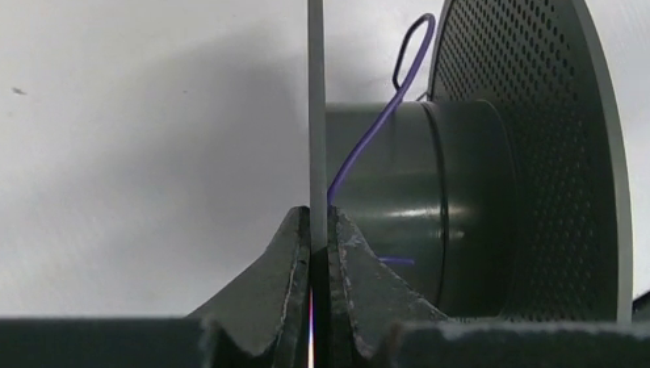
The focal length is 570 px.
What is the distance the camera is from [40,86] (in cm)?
31.1

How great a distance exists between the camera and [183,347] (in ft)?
0.108

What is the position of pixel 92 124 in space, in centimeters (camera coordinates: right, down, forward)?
(-12.9, -3.3, 31.6)

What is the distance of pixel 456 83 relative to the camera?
0.224 m

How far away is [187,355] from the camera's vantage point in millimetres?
33

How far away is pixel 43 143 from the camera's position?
1.021ft

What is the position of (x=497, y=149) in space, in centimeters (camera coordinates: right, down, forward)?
(5.4, -1.1, 17.8)

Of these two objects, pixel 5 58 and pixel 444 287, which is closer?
pixel 444 287

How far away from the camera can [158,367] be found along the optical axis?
32 millimetres

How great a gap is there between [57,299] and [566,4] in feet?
0.953

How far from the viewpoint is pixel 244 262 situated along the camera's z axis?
33.2cm

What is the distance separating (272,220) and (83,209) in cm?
10.4

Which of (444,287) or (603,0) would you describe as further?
(603,0)

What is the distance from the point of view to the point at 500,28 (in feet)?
0.585

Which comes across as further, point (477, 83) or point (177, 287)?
point (177, 287)

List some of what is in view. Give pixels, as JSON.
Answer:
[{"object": "cable", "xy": [374, 124]}]

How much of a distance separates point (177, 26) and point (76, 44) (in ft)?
0.184

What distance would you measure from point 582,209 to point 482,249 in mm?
48
